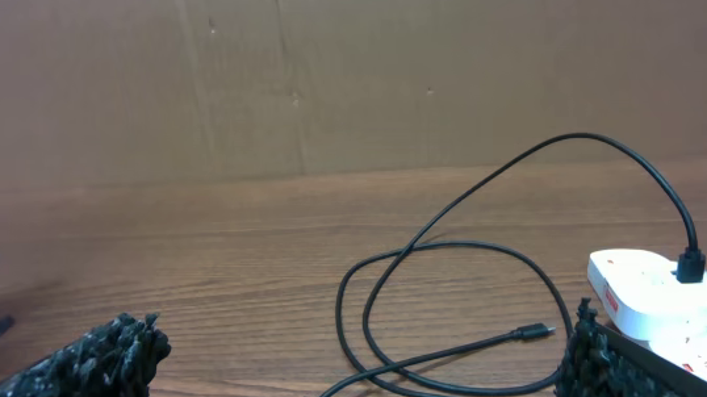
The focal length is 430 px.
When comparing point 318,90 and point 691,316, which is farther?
point 318,90

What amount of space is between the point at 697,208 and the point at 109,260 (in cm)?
66.3

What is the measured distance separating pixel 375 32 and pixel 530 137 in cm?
26.0

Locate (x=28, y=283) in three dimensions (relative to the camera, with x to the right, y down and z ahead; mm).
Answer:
(-360, 94, 480)

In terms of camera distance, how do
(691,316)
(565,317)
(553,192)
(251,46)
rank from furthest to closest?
(251,46) → (553,192) → (565,317) → (691,316)

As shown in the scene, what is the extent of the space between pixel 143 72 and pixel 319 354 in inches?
19.94

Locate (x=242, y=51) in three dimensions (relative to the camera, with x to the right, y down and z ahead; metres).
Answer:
(-0.155, -0.205, 0.593)

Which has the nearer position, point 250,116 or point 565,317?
point 565,317

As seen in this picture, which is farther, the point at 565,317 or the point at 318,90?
the point at 318,90

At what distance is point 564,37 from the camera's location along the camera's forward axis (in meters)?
0.528

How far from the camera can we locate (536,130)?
585 mm

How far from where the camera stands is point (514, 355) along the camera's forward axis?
0.314 meters

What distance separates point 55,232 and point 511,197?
60.6cm

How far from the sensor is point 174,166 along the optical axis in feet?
2.257

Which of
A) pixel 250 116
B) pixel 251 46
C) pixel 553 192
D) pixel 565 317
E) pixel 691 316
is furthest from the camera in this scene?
pixel 250 116

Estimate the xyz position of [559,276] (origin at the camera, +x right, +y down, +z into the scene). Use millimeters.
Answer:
(187, 71, 384)

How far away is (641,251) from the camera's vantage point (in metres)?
0.356

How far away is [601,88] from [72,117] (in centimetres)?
78.1

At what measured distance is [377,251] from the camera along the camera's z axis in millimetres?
455

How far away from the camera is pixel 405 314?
1.199 ft

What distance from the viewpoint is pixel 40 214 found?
0.647 m

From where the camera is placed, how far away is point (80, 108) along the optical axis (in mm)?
665

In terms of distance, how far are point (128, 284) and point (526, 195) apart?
0.467 metres
